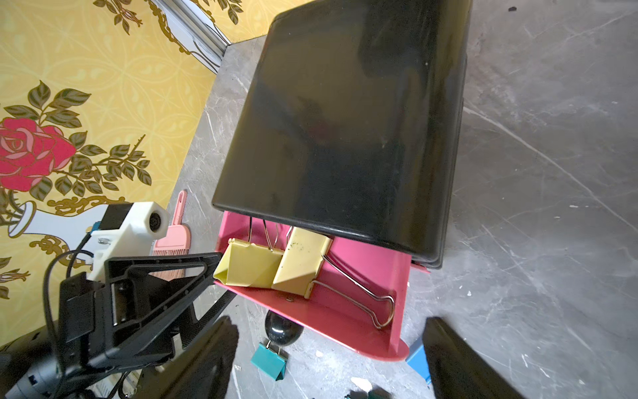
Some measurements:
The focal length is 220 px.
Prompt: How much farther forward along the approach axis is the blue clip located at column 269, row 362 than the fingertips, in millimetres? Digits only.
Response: 124

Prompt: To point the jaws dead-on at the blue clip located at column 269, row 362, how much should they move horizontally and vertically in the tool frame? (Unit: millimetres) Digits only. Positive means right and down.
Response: (-81, 242)

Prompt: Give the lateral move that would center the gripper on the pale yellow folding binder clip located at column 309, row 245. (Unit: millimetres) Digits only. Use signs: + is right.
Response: -15

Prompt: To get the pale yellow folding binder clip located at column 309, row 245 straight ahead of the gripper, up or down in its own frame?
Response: down

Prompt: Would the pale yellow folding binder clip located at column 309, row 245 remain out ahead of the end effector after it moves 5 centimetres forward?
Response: yes

